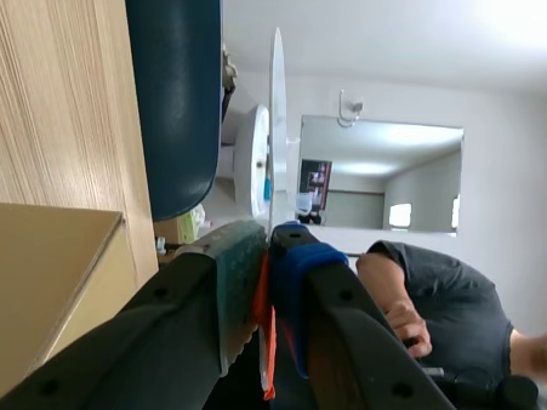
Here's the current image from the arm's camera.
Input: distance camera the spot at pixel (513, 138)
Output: 2.51 m
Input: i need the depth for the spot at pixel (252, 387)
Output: 1.09 m
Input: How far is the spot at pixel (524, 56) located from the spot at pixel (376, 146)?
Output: 0.89 m
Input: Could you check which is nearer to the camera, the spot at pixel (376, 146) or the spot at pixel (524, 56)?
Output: The spot at pixel (524, 56)
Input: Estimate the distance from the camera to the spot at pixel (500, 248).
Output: 2.48 m
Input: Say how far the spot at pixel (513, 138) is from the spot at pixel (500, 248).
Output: 0.60 m
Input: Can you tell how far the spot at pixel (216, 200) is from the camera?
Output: 2.43 m
